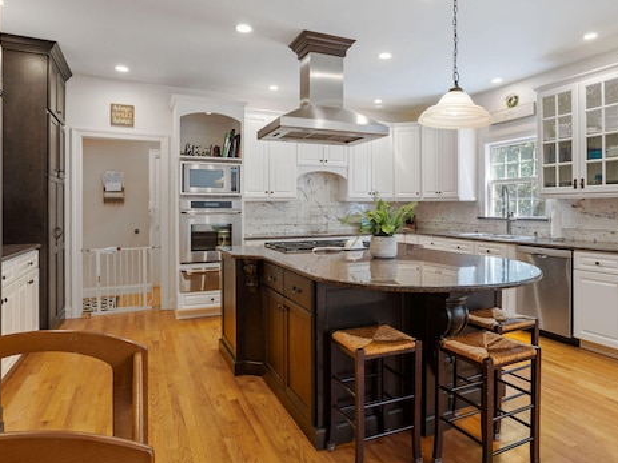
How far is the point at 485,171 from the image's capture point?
5.45 m

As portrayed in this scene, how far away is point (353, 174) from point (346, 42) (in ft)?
8.21

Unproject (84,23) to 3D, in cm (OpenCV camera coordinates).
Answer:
(-178, -167, 373)

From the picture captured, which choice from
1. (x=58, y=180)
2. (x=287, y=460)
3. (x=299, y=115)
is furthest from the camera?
(x=58, y=180)

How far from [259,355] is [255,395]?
40 cm

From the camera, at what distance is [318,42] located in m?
3.81

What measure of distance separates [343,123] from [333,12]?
0.84 metres

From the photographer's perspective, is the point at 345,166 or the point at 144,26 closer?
the point at 144,26

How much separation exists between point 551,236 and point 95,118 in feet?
16.9

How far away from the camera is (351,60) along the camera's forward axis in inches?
176

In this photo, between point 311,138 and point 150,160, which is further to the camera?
point 150,160

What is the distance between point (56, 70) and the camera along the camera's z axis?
453 centimetres

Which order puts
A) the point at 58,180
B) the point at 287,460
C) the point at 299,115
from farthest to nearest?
the point at 58,180 > the point at 299,115 > the point at 287,460

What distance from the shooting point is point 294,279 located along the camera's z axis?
260cm

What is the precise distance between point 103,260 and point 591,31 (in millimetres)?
6629

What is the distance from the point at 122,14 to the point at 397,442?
3551 millimetres

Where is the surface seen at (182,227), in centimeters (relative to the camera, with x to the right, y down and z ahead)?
(-138, -5, 508)

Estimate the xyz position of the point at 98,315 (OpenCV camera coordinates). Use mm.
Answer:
(-2371, 947, 5365)

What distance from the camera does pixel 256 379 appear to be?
10.8 ft

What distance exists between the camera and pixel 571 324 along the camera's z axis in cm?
374

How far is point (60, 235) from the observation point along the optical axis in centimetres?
481

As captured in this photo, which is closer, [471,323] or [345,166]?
[471,323]

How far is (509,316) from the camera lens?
2330mm
